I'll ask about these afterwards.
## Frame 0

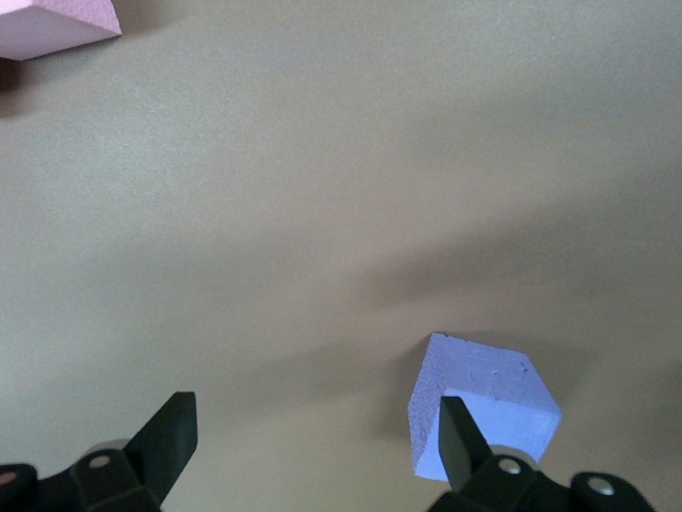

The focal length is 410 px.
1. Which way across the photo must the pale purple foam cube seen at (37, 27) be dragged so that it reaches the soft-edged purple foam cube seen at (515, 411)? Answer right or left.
right
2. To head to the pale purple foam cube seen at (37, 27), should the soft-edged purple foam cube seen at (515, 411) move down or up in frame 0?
up
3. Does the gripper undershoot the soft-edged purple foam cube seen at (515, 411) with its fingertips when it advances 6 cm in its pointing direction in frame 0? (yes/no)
no
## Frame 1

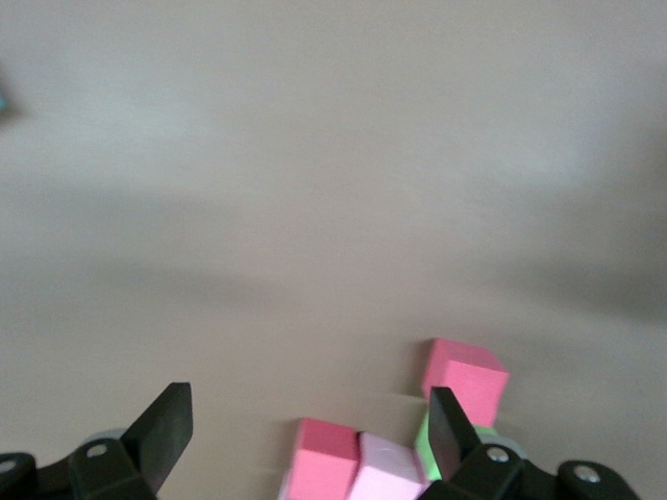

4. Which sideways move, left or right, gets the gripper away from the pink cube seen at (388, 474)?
left
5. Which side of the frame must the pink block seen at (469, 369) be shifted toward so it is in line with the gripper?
left
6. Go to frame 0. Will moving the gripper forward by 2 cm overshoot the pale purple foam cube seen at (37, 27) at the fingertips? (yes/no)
no
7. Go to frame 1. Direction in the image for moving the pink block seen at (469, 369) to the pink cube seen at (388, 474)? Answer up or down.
down
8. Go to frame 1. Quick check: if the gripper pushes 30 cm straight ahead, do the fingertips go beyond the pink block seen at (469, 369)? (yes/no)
yes
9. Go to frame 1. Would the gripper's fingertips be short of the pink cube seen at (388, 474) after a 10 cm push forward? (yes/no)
yes
